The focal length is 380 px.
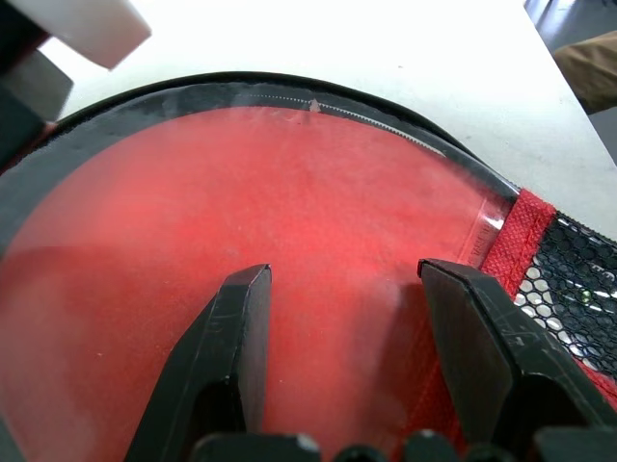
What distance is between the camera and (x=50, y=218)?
115 mm

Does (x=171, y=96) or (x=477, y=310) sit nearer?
(x=477, y=310)

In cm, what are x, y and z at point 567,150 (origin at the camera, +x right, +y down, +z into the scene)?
(11.6, -3.7, 16.8)

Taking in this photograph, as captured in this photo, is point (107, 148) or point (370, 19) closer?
point (107, 148)

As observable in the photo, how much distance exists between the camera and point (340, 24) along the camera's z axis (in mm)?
219

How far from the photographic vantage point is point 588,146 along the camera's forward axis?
0.559ft

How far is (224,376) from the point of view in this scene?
0.061 meters

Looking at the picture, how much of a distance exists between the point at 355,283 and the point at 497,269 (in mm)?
43

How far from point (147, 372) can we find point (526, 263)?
11.1cm

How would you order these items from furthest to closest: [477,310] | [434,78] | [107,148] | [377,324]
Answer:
[434,78] → [107,148] → [377,324] → [477,310]

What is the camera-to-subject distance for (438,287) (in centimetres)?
9.3

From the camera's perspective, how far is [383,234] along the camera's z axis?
124 millimetres

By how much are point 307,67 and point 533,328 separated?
165 mm

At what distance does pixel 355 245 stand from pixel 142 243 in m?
0.066

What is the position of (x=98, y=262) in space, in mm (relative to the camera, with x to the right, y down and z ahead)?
(-61, 9, 110)

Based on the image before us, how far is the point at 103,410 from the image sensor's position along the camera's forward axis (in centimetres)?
8.9

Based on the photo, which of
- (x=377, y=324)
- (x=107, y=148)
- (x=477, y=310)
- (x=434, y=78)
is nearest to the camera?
(x=477, y=310)

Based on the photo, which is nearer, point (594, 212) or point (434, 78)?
point (594, 212)

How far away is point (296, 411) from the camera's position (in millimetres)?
92

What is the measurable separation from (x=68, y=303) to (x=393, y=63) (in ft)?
0.602

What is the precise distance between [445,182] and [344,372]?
0.261 feet

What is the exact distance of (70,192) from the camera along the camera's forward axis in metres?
0.121

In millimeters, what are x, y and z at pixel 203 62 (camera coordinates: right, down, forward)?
(-52, -85, 187)
